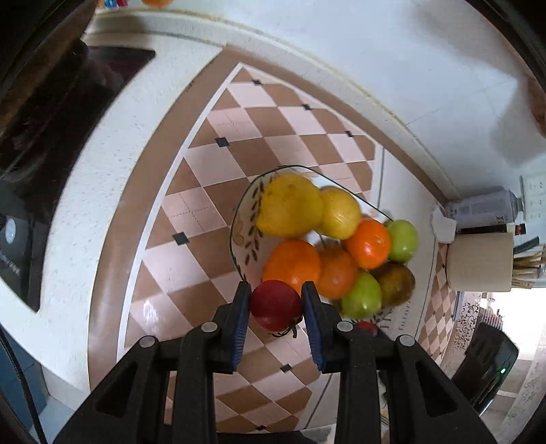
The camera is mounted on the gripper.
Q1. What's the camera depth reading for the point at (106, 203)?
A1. 17.2 centimeters.

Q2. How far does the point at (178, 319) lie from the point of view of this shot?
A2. 19.3 centimeters.

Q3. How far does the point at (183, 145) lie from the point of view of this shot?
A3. 20.8 centimeters.

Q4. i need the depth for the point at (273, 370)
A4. 22.6 centimeters.

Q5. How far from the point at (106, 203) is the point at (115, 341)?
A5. 15.5 centimeters.

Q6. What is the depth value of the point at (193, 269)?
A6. 20.5 centimeters.

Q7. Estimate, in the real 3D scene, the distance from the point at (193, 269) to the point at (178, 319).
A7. 5.8 centimeters.

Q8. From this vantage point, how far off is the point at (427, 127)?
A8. 27.8 centimeters.

